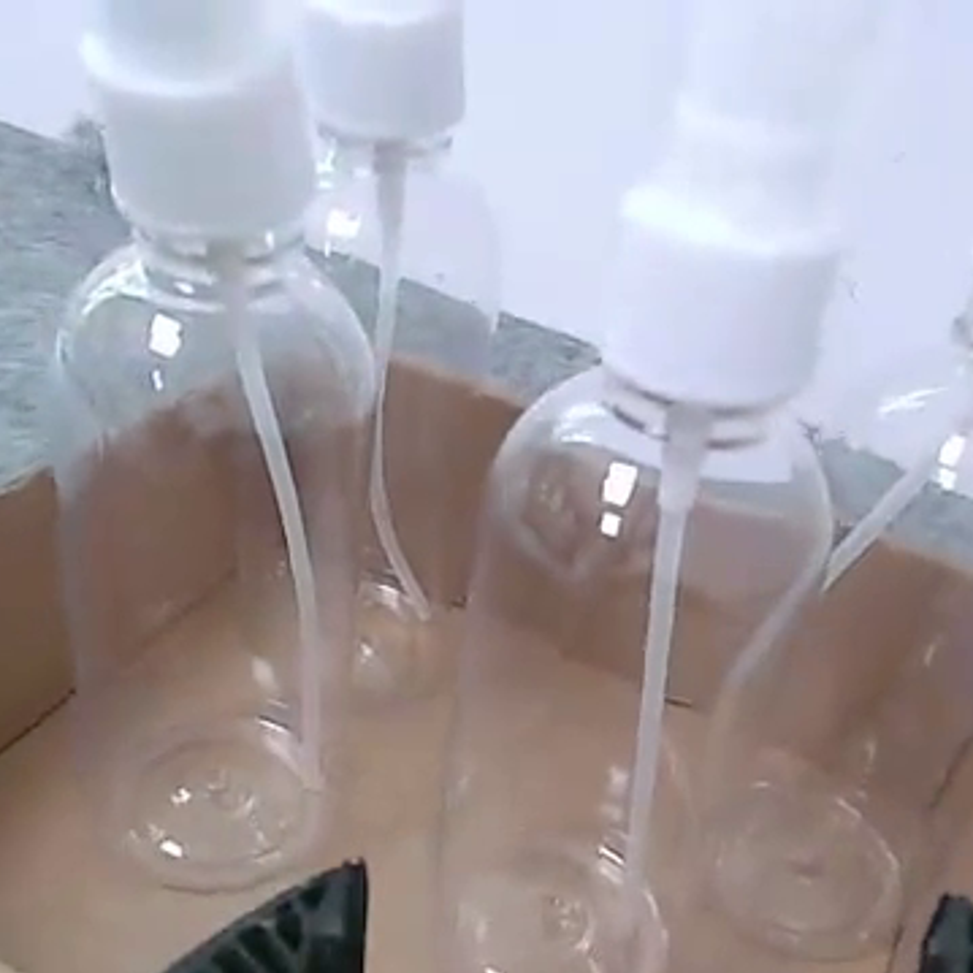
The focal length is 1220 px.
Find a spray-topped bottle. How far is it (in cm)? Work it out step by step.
Pixel: (654, 540)
Edge pixels: (493, 481), (830, 536)
Apparent size = √((830 − 493)² + (536 − 481)²) = 341 px
True size ≈ 4.3 cm
Distance from the camera = focal length × true size ÷ apparent size = 1220 × 4.3 ÷ 341 = 15.4 cm
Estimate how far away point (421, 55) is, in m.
0.170
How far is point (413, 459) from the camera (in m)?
0.237
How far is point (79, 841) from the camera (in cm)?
20.8
